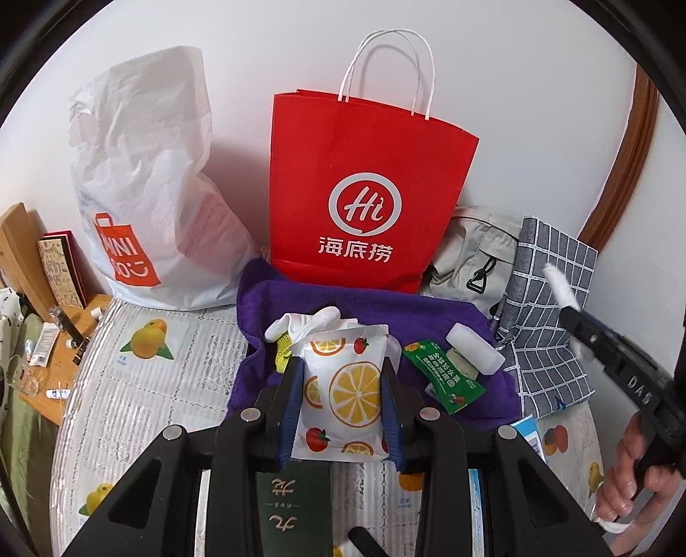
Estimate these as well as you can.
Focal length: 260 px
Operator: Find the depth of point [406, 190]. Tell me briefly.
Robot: Roughly 27.7 cm.
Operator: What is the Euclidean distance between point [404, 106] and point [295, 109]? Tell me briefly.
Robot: I get 18.5 cm.
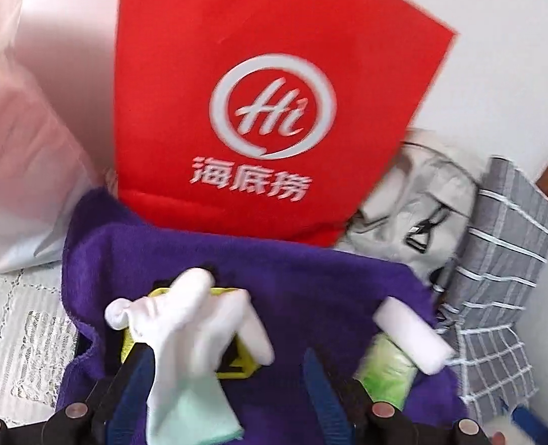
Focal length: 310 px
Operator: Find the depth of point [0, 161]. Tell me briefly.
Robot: Roughly 13.4 cm.
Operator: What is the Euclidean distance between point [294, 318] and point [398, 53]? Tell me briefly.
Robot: I get 24.2 cm.
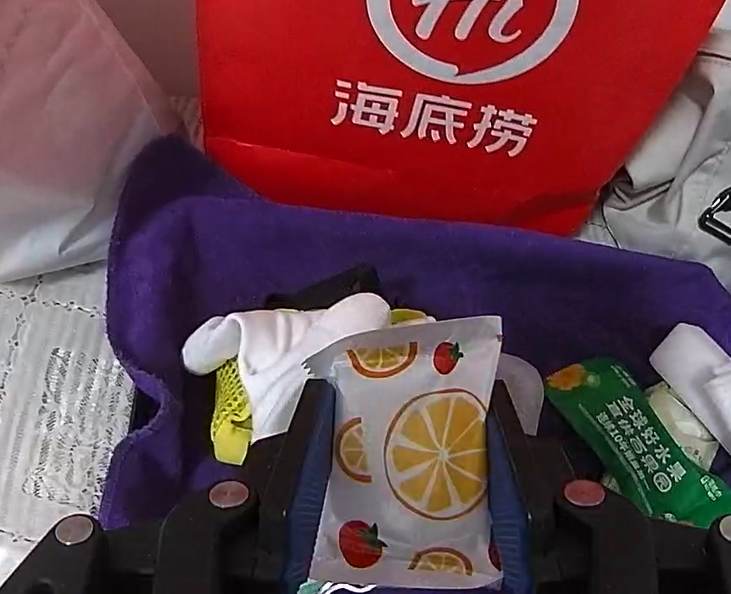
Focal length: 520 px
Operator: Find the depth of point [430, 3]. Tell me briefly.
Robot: Roughly 18.0 cm.
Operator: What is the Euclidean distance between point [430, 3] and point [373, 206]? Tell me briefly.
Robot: I get 12.1 cm.
